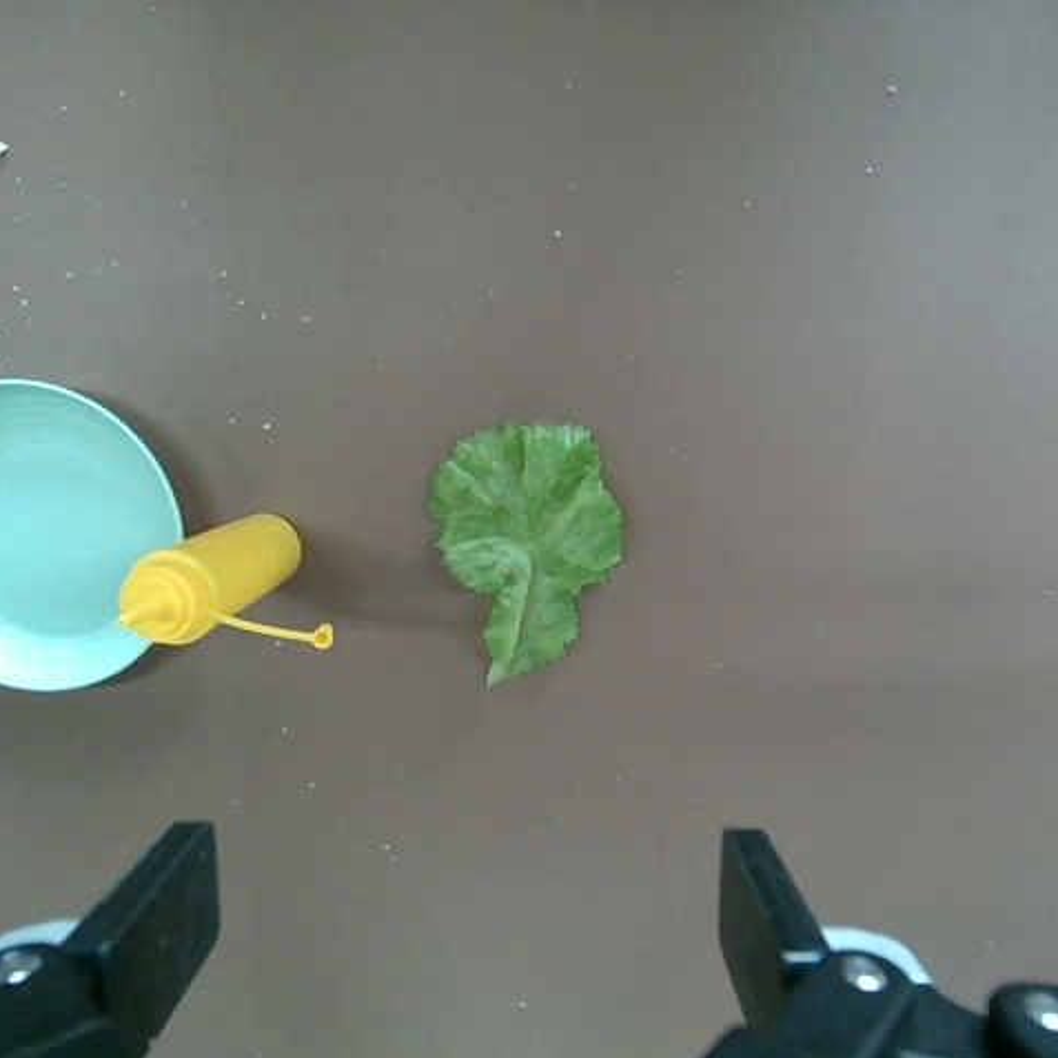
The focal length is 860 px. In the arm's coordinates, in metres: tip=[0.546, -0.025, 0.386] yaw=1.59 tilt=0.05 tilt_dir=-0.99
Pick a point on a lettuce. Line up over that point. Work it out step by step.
Lettuce: pixel (524, 511)
Where the gripper would land: (538, 544)
Offset right in the picture: about -0.008 m
Offset up in the picture: about 0.020 m
Picture right, in the arm's axes = (cos(yaw), sin(yaw)) = (cos(1.59), sin(1.59)) = (-0.019, 1.000)
Picture up, in the arm's axes = (-sin(yaw), cos(yaw)) = (-1.000, -0.019)
Move = offset right * picture right + offset up * picture up = -0.008 * (-0.019, 1.000) + 0.020 * (-1.000, -0.019) = (-0.020, -0.008) m
Goal = tip + move = (0.546, -0.025) + (-0.020, -0.008) = (0.526, -0.033) m
Distance to move = sqrt((-0.020)^2 + (-0.008)^2) = 0.022 m
Lined up before moving (within 0.02 m)? 0.022 >= 0.02, so no
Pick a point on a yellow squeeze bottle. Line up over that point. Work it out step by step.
Yellow squeeze bottle: pixel (185, 588)
Where the gripper would land: (538, 544)
Offset right in the picture: about -0.163 m
Offset up in the picture: about 0.001 m
Picture right, in the arm's axes = (cos(yaw), sin(yaw)) = (cos(1.59), sin(1.59)) = (-0.019, 1.000)
Picture up, in the arm's axes = (-sin(yaw), cos(yaw)) = (-1.000, -0.019)
Move = offset right * picture right + offset up * picture up = -0.163 * (-0.019, 1.000) + 0.001 * (-1.000, -0.019) = (0.002, -0.163) m
Goal = tip + move = (0.546, -0.025) + (0.002, -0.163) = (0.548, -0.188) m
Distance to move = sqrt(0.002^2 + (-0.163)^2) = 0.163 m
Lined up before moving (within 0.02 m)? 0.163 >= 0.02, so no
